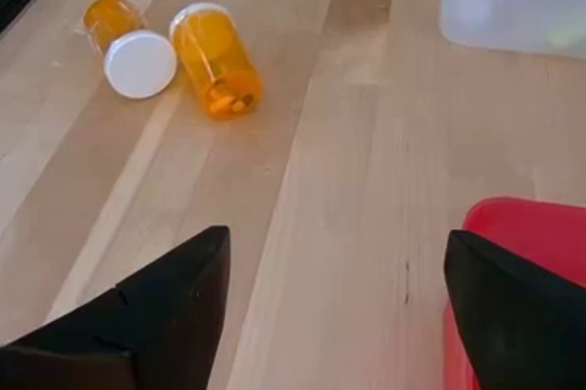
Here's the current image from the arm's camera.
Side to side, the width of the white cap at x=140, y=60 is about 1.8 inches.
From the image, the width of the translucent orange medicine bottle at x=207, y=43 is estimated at 1.5 inches.
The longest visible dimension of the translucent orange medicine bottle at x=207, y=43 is 3.1 inches.
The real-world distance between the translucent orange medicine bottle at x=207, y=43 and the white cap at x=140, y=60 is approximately 1.7 inches.
